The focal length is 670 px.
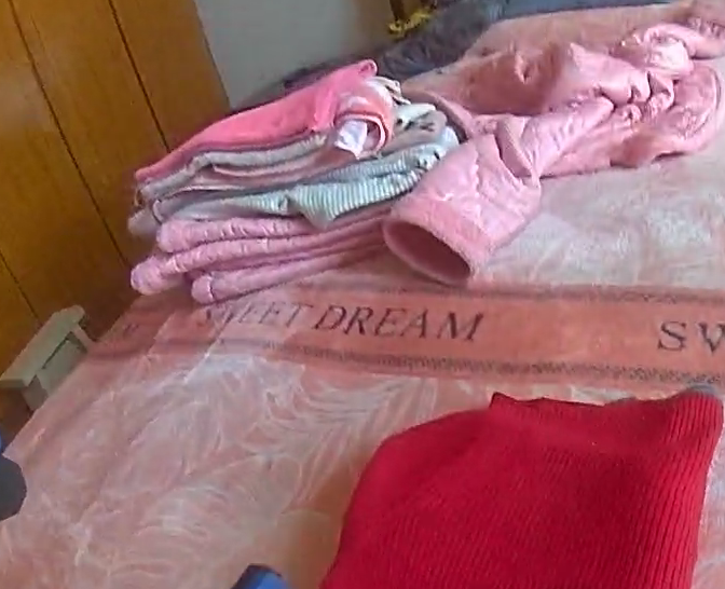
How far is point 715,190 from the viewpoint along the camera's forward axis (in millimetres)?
702

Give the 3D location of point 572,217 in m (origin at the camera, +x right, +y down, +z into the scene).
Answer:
(0.243, -0.095, 0.752)

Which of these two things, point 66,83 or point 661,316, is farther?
point 66,83

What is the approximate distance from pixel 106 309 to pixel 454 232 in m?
1.694

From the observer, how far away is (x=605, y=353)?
53.2 centimetres

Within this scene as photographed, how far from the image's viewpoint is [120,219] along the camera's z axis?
2.147 meters

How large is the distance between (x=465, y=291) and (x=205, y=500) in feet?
1.103

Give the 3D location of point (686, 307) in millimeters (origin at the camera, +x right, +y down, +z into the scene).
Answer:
(290, 8, 546)

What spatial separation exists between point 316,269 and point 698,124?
554 mm

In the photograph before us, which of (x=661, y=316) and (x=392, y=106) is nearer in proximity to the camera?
(x=661, y=316)

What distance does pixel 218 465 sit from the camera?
0.608 metres

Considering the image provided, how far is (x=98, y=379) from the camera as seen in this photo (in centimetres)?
90.3

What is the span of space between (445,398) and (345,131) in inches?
14.09

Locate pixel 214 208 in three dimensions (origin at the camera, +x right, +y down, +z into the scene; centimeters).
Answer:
(-20.0, -11.5, 86.0)

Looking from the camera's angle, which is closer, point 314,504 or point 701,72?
point 314,504

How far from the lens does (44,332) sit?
1.748 meters

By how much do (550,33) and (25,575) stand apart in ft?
4.419

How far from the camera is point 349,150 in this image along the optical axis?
2.483 feet

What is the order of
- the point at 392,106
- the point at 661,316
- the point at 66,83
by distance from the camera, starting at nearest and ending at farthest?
the point at 661,316
the point at 392,106
the point at 66,83

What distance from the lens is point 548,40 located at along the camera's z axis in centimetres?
130.4

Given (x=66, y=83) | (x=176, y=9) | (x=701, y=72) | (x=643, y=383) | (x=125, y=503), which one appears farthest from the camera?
(x=176, y=9)

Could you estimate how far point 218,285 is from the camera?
874 mm

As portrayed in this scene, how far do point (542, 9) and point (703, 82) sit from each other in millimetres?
595
